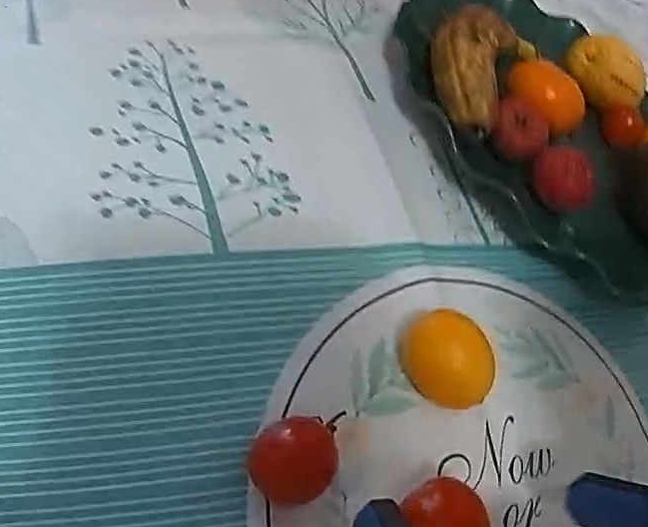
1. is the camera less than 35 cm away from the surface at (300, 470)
Yes.
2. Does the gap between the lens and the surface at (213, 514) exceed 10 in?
No.
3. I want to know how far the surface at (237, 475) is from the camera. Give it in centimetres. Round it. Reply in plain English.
Along the camera's viewing axis, the surface at (237, 475) is 19 cm out.
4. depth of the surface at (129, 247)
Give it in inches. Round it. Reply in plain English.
The distance between the lens and the surface at (129, 247) is 9 in.
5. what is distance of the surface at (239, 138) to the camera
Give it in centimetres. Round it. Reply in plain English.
Measured from the camera, the surface at (239, 138) is 27 cm away.
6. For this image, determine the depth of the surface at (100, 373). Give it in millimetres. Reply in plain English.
The surface at (100, 373) appears at a camera distance of 190 mm.
